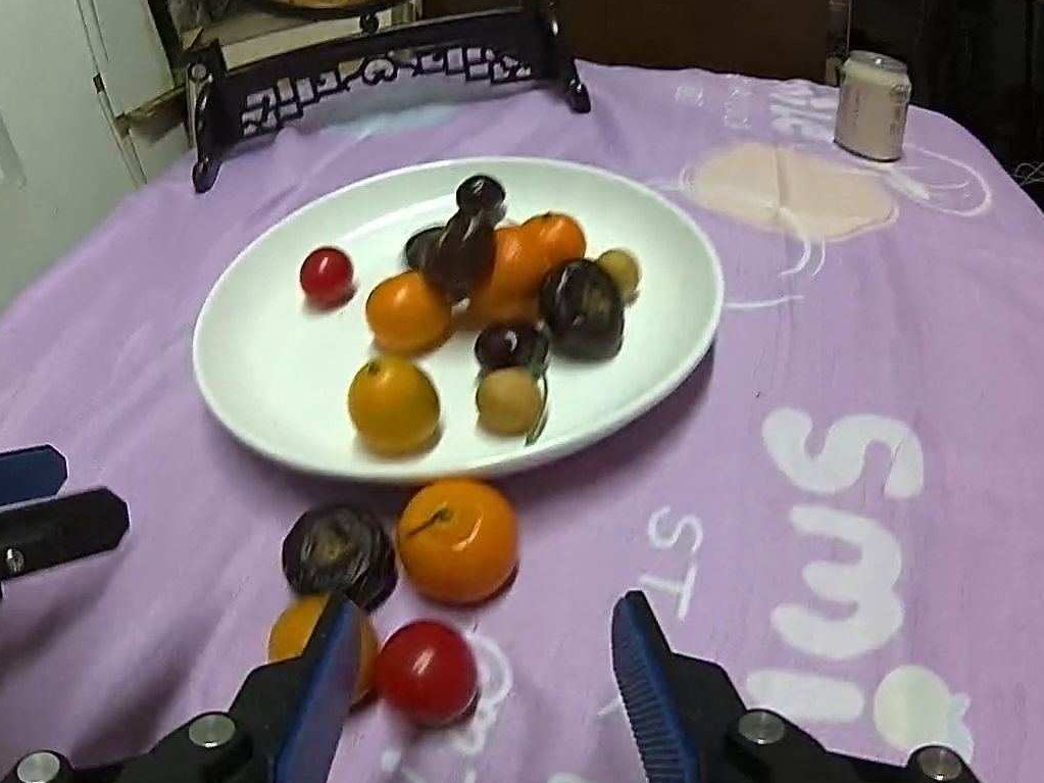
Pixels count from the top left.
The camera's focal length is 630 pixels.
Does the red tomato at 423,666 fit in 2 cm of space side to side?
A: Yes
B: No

B

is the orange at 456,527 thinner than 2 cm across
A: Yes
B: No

B

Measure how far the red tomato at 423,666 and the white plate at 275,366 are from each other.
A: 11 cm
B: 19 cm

B

